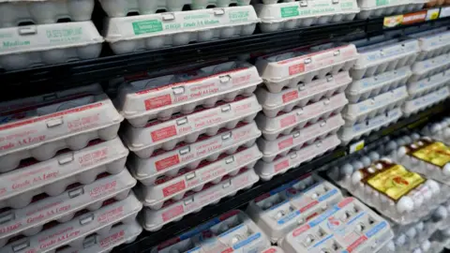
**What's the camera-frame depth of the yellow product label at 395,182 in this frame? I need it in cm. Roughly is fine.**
104 centimetres from the camera.

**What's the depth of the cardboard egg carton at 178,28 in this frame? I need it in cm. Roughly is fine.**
69 centimetres from the camera.

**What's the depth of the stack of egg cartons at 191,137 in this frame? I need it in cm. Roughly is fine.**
77 centimetres from the camera.

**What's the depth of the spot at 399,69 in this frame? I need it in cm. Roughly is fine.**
108 centimetres from the camera.

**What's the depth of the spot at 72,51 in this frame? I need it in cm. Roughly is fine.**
63 centimetres from the camera.

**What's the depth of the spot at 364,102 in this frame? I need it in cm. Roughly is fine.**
104 centimetres from the camera.

